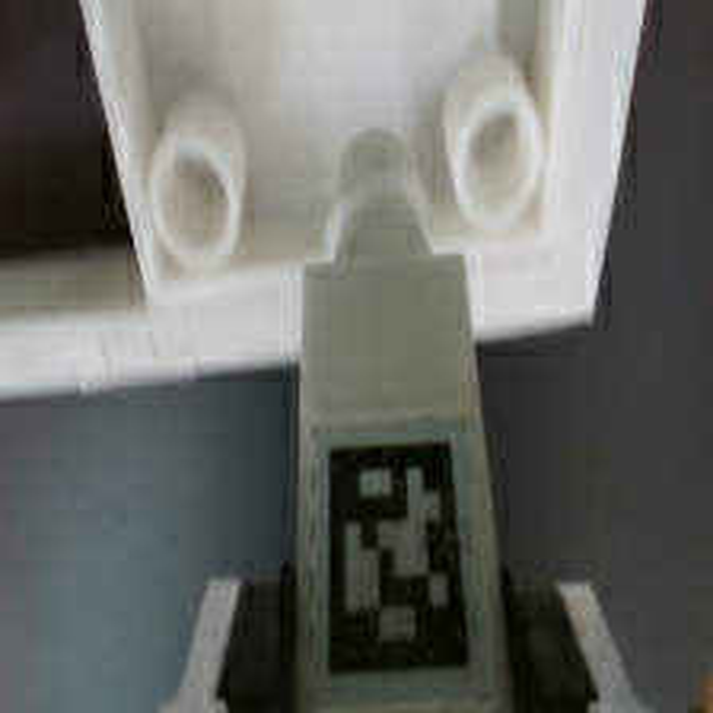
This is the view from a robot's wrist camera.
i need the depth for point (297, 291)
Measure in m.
0.212
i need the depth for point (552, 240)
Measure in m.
0.199
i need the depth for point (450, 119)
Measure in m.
0.203
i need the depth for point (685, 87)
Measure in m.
0.210
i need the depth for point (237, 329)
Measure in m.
0.210
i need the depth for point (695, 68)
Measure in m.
0.208
